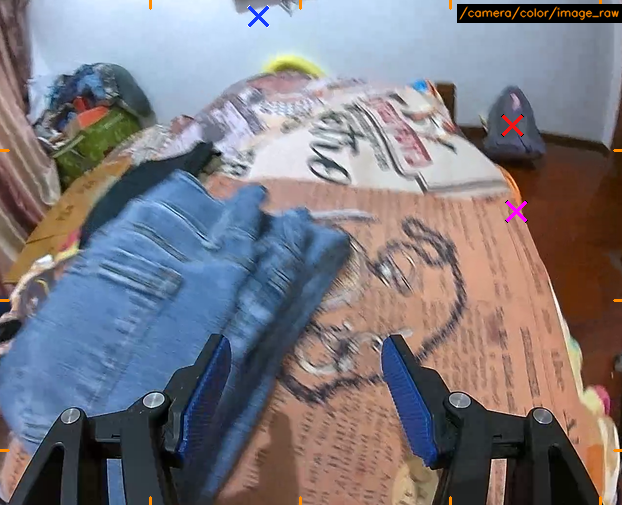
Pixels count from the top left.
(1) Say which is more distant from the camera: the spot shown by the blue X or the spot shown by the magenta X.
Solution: spot shown by the blue X
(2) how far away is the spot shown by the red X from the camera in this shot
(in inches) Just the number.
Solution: 45
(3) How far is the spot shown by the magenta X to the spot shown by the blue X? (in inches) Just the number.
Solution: 59
